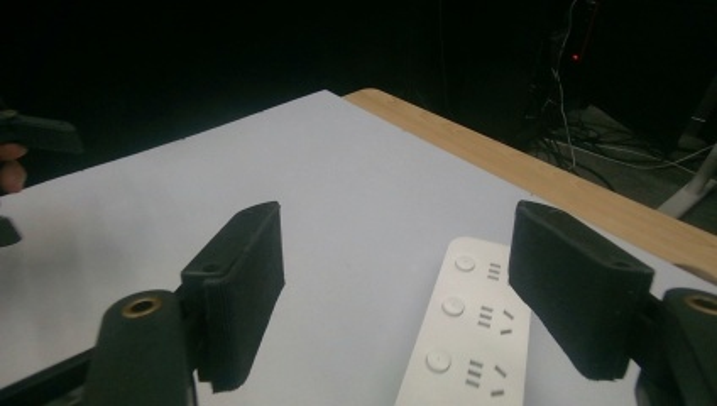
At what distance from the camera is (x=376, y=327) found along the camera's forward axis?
0.28 meters

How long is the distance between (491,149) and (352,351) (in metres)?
0.36

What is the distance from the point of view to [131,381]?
1.81 inches

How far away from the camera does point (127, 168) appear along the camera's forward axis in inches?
18.75

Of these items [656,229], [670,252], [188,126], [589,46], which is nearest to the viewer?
[670,252]

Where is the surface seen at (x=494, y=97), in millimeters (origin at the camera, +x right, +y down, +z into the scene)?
(597, -461, 1603)

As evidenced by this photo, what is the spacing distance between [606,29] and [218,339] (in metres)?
2.13

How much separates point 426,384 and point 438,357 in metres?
0.02

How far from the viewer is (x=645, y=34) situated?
1.50m

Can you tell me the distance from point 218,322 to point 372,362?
0.22 m

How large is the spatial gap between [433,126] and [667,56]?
145.3cm

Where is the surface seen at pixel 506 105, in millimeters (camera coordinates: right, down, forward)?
(660, -431, 1629)

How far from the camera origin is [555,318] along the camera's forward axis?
83 mm

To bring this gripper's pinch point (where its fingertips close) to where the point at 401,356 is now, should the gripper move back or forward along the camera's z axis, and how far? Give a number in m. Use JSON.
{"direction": "forward", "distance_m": 0.152}

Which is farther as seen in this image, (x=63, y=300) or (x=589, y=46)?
(x=589, y=46)

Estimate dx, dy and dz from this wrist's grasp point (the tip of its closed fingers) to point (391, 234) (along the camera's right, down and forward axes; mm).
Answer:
(24, 25, 251)

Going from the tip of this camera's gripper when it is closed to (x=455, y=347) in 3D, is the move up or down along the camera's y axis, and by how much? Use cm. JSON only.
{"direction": "down", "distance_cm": 8.6}

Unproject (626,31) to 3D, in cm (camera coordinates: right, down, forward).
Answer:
(115.4, -73.7, 156.8)

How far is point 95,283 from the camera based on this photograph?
326mm

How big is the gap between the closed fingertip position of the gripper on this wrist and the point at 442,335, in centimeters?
15.8

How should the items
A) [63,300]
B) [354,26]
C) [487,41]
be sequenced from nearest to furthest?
[63,300], [354,26], [487,41]

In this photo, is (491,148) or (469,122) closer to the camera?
(491,148)

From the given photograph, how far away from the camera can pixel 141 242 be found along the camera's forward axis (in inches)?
14.41

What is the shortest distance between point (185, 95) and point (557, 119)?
1870 mm

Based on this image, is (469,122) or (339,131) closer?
(339,131)

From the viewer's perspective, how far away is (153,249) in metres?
0.36

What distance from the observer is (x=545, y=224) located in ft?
0.28
